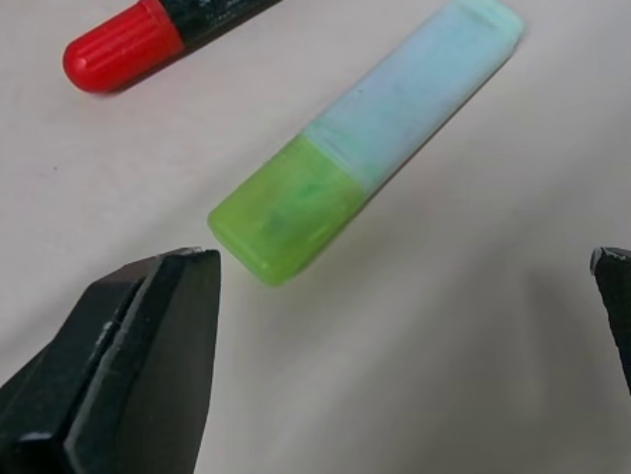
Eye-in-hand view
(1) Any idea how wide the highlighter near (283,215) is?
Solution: It's about 2.3 centimetres across.
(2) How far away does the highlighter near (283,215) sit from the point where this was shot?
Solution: 13.0 centimetres or so.
